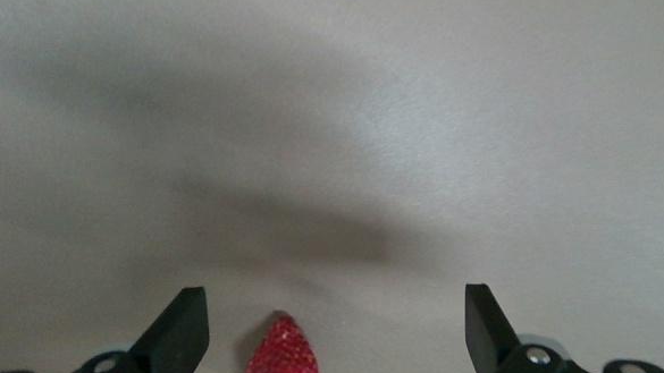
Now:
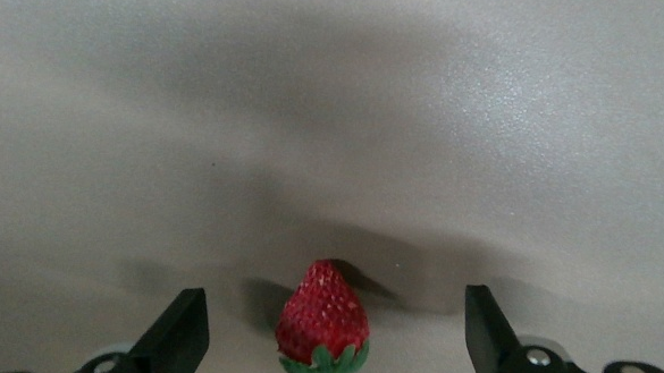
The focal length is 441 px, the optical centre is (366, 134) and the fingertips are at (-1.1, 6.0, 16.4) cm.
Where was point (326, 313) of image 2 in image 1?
[287, 362]
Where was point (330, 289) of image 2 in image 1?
[291, 343]
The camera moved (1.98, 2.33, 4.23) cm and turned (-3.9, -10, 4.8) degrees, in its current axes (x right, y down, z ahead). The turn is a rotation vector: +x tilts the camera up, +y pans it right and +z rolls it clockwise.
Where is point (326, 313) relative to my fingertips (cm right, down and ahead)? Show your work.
In image 1: (287, 362)
Lens distortion: small
With the camera's turn undone = (287, 362) rotated by (3.9, 10, -4.8) degrees = (383, 325)
Disparity in x = 383 - 326 = 57 px
Pixels from centre = 383 - 366 = 17 px
Depth = (focal length · move right - pixels from centre · move ahead) / disparity = (441 · 1.98 - 17 · 4.23) / 57 = (873.18 - 71.91) / 57 = 801.27 / 57 = 14.1 cm
Right of the camera = (x - centre x) · depth / focal length = (326 - 366) · 14.1 / 441 = -1.3 cm
Down from the camera = (y - centre y) · depth / focal length = (313 - 134) · 14.1 / 441 = 5.7 cm
From the fingertips = (right, down, depth) - fingertips = (-1.3, 5.7, 14.1) - (-1.1, 6.0, 16.4) = (-0.2, -0.3, -2.3) cm
Between the fingers? yes
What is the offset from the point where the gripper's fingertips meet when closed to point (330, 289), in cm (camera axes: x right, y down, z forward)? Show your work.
In image 1: (291, 343)
Lens distortion: small
With the camera's turn undone = (291, 343) rotated by (3.9, 10, -4.8) degrees = (385, 307)
Disparity in x = 385 - 330 = 55 px
Pixels from centre = 385 - 366 = 19 px
Depth = (focal length · move right - pixels from centre · move ahead) / disparity = (441 · 1.98 - 19 · 4.23) / 55 = (873.18 - 80.37) / 55 = 792.81 / 55 = 14.4 cm
Right of the camera = (x - centre x) · depth / focal length = (330 - 366) · 14.4 / 441 = -1.2 cm
Down from the camera = (y - centre y) · depth / focal length = (289 - 134) · 14.4 / 441 = 5.1 cm
From the fingertips = (right, down, depth) - fingertips = (-1.2, 5.1, 14.4) - (-1.1, 6.0, 16.4) = (-0.1, -0.9, -2.0) cm
Between the fingers? maybe
